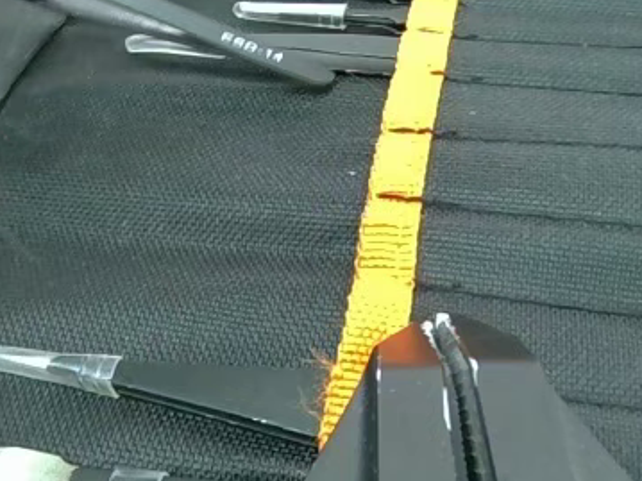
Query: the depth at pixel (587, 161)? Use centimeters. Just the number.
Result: 12.8
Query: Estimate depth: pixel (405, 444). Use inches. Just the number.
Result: 2.5
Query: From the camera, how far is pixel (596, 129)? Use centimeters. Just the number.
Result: 13.4
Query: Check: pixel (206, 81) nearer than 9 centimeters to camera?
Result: no
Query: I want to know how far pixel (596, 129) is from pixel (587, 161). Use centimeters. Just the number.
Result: 1.0
